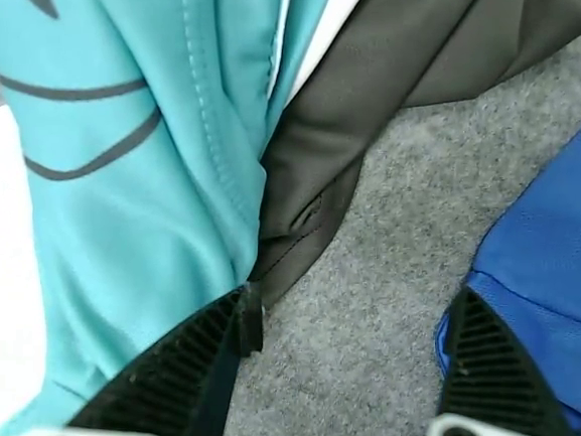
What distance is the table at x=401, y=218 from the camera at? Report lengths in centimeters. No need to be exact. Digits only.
19
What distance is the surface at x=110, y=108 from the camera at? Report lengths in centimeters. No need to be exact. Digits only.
11
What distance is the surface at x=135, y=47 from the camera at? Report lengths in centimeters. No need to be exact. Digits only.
10
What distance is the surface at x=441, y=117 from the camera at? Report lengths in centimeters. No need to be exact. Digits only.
17
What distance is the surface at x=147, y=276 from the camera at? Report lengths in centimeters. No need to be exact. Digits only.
13
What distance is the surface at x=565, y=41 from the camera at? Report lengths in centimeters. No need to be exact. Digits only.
15
